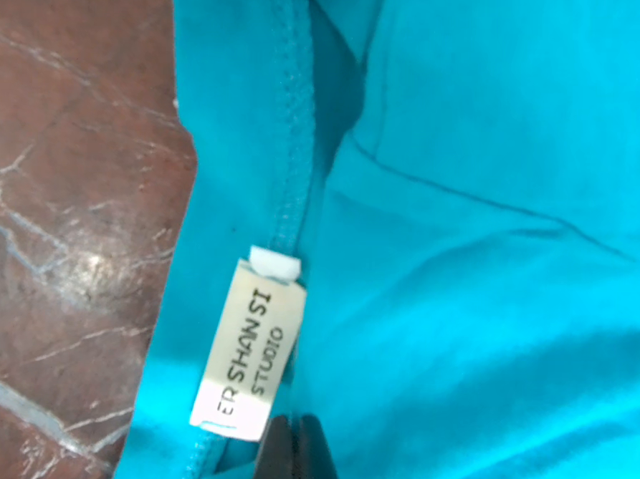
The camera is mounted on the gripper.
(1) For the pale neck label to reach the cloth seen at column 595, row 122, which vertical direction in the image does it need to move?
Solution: up
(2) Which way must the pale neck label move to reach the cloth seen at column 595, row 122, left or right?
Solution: right
